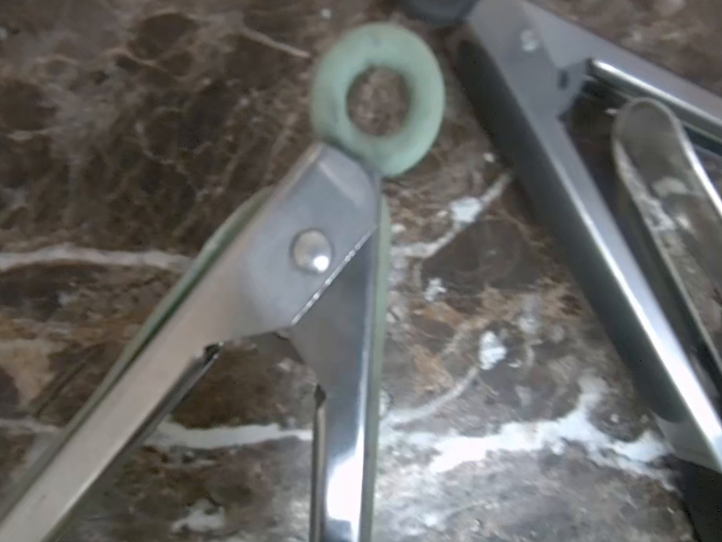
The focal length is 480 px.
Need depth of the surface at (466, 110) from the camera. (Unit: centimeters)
~14.2 centimeters
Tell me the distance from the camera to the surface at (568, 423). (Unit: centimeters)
~15.5 centimeters
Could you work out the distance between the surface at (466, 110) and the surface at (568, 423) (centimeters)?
~9.6 centimeters
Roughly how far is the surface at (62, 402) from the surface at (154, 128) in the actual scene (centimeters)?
~6.5 centimeters
